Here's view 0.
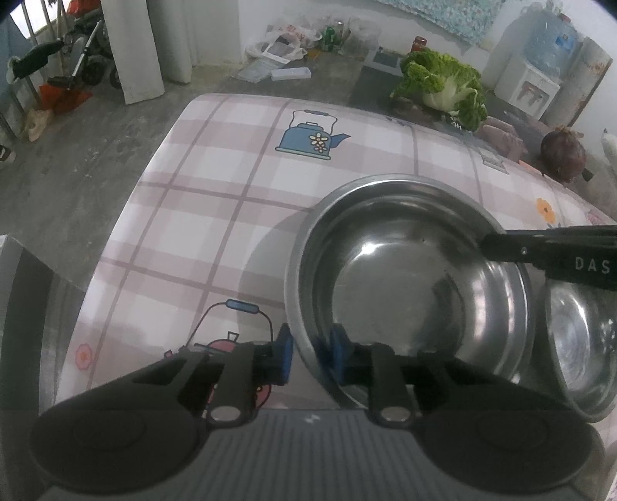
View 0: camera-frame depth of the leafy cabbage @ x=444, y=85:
13.5 inches
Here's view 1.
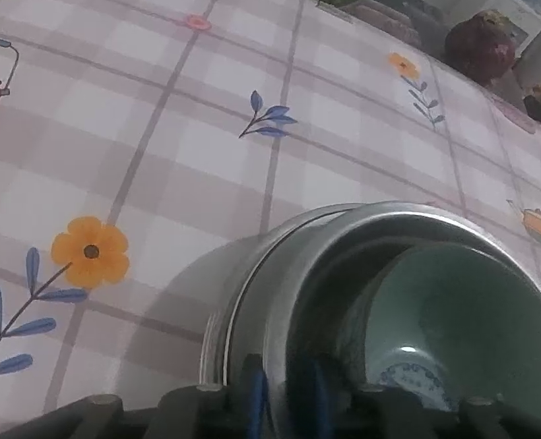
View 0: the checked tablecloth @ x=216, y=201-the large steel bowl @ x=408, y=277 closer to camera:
the large steel bowl
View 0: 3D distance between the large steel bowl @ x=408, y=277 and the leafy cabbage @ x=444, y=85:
13.7 inches
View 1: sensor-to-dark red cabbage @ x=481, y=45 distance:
23.0 inches
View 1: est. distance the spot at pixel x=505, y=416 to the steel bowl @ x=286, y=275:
3.6 inches
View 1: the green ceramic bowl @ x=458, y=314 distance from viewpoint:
8.1 inches
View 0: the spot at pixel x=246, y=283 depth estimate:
7.7 inches
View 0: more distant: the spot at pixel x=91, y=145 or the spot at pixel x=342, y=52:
the spot at pixel x=342, y=52
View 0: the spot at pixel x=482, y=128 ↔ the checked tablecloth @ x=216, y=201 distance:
18.2 inches
